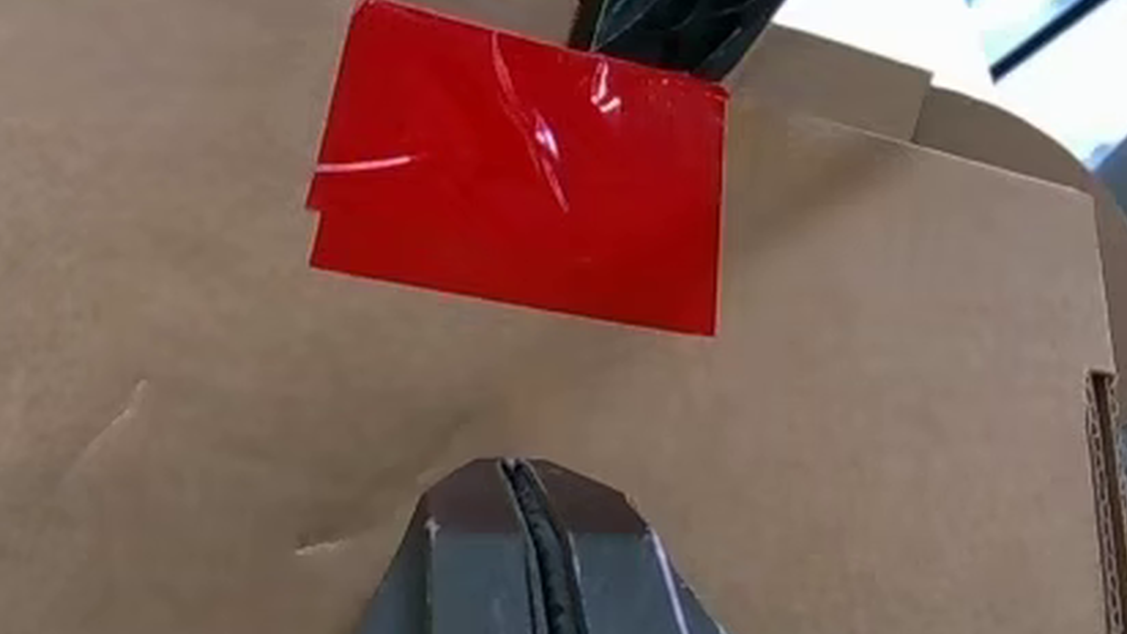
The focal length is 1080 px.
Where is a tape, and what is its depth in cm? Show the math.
Pixel: (518, 181)
Edges: (323, 127), (723, 202)
Size in the image = √((723 - 323)² + (202 - 127)²) = 407 px
True size ≈ 4.5 cm
Distance = focal length × true size / size in the image = 1080 × 4.5 / 407 = 11.9 cm
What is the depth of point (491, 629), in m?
0.066
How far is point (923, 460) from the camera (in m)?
0.111
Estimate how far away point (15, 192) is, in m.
0.106
